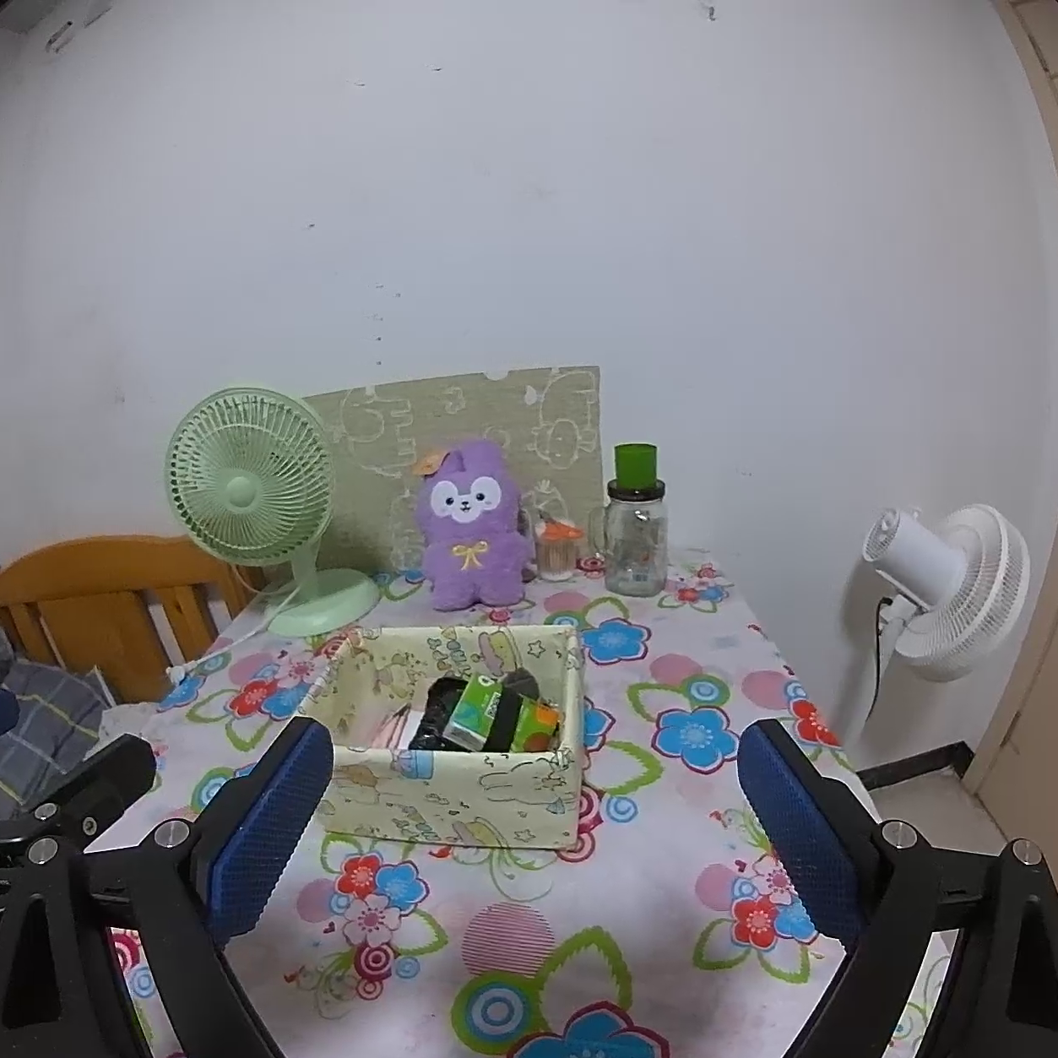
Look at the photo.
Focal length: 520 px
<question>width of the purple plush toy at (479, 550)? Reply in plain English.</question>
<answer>Around 128mm across.</answer>
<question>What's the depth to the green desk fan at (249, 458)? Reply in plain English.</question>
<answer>496mm or so.</answer>
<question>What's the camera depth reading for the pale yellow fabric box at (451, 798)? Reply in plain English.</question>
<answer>Depth: 304mm.</answer>
